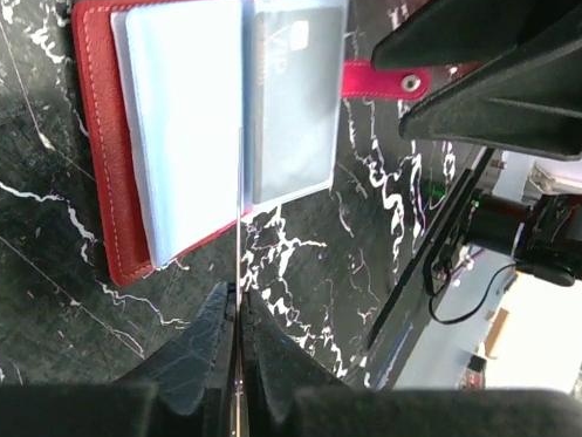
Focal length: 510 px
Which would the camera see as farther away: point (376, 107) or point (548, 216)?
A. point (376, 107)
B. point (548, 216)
B
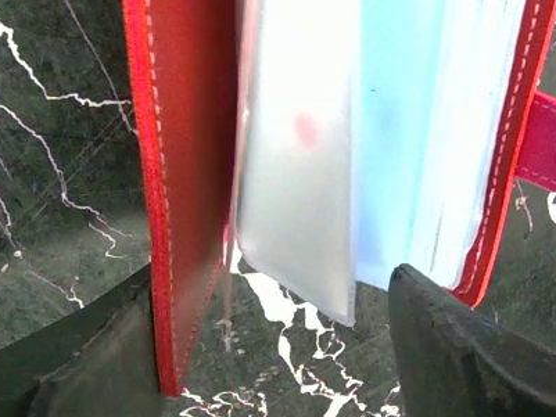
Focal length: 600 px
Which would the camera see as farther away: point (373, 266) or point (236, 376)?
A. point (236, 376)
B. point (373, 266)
A
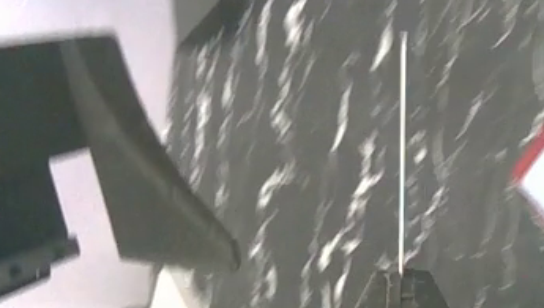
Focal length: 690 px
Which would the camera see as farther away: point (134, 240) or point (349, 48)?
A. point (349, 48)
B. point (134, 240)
A
